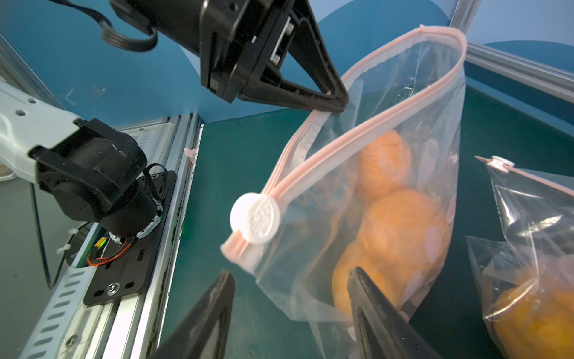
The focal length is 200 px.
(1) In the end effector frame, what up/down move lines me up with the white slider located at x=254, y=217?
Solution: Around 3.0 centimeters up, I think.
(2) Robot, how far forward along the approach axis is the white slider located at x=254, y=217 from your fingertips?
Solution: The white slider located at x=254, y=217: 1.0 centimeters.
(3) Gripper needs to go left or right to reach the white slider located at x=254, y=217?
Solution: left
